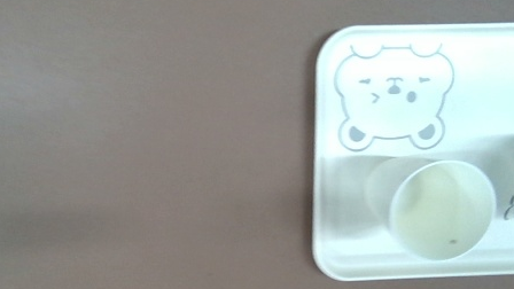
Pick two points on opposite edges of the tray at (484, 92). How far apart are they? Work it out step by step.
Real size ≈ 22.3 cm
Edges: (447, 25), (447, 275)
Size in the image = 275 - 25 = 250 px
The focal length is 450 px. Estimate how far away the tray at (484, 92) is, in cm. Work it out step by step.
Distance = focal length · real size / size in the image = 450 · 22.3 / 250 = 40.1 cm
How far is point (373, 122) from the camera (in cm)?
38.5
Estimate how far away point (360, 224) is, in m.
0.403
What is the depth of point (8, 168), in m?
0.388
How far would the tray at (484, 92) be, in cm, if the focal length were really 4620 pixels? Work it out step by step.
Distance = focal length · real size / size in the image = 4620 · 22.3 / 250 = 412.1 cm
